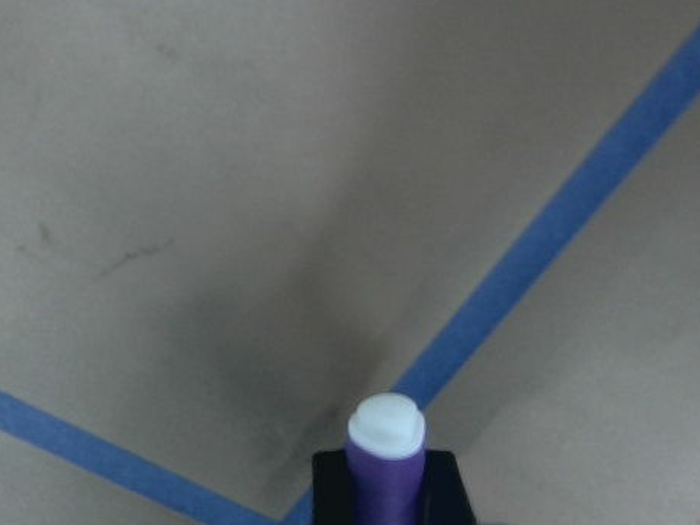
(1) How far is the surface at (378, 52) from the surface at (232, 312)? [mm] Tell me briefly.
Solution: It's about 64 mm.
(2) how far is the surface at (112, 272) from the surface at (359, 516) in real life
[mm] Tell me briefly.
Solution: Estimated: 71 mm.
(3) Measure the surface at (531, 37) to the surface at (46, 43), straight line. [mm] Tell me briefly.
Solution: Roughly 91 mm in a straight line.
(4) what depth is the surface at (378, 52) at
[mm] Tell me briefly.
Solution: The camera is 135 mm from the surface at (378, 52).
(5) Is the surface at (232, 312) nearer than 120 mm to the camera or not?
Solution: nope
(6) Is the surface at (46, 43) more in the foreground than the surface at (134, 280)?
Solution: yep
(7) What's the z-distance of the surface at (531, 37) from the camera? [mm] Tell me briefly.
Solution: It's 136 mm away.
